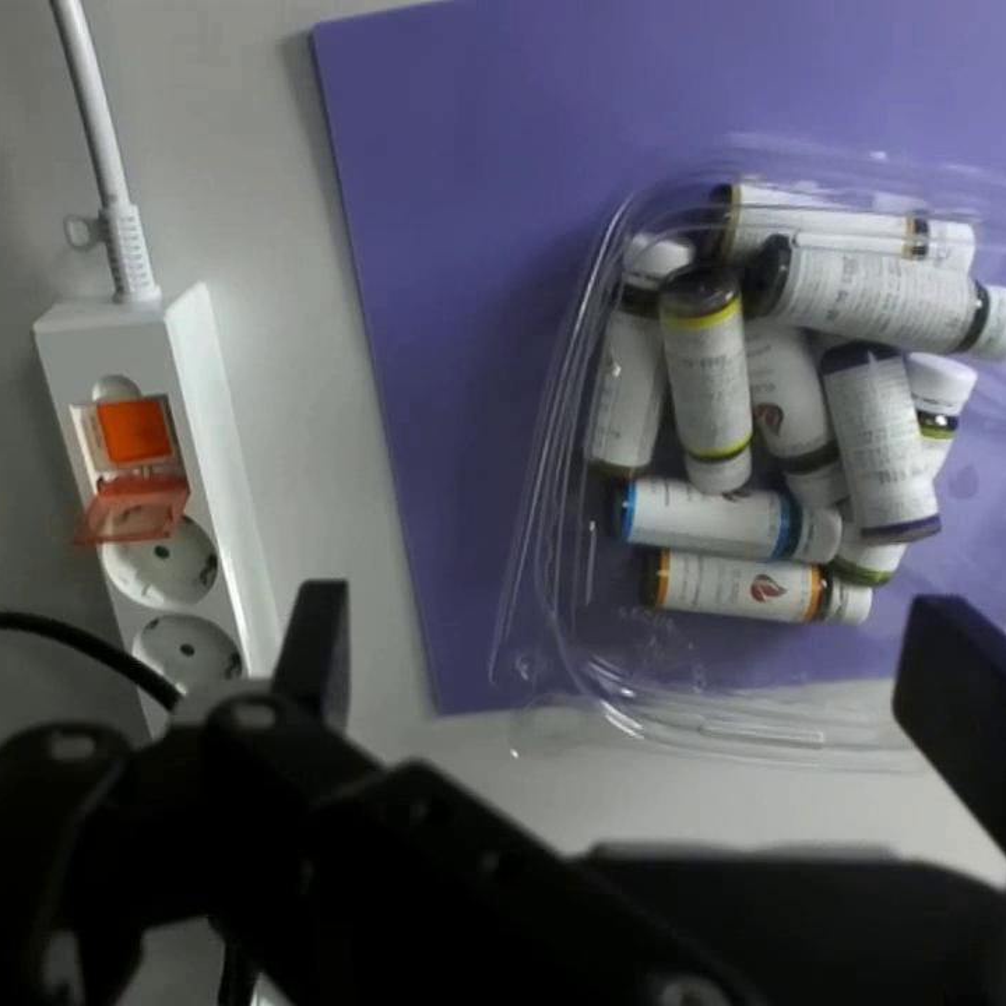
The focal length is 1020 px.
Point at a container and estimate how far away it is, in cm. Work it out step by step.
Location: (695, 682)
Edge pixels: (769, 759), (880, 156)
Apparent size = sqrt((880 - 769)**2 + (759 - 156)**2) = 613 px
Actual size ~ 23.3 cm
Depth = focal length * actual size / apparent size = 1020 * 23.3 / 613 = 38.8 cm
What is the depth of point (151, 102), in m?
0.33
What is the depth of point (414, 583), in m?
0.39
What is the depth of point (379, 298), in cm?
34.7
